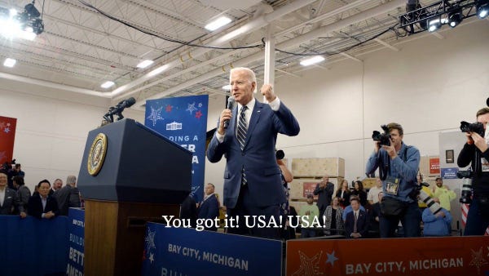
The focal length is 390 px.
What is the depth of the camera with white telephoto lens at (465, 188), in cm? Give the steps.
Edges: (464, 170), (464, 203)
Physical size ≈ 28.8 cm
Size in pixels = 203 - 170 = 33 px
Depth = focal length × physical size / size in pixels = 390 × 28.8 / 33 = 340.4 cm
